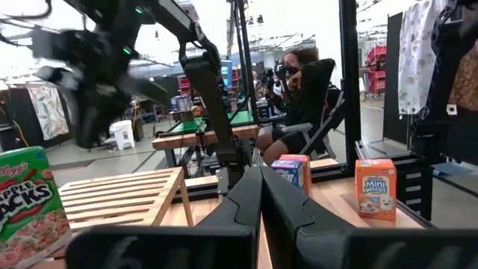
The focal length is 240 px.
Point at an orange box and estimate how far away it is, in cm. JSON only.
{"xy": [376, 171], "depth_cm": 51.0}
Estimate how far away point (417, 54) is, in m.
3.105
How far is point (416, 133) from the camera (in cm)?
76.9
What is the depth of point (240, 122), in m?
1.816
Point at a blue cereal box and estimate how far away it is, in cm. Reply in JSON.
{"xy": [289, 168], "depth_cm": 57.3}
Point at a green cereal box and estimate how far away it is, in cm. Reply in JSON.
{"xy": [35, 232], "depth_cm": 27.6}
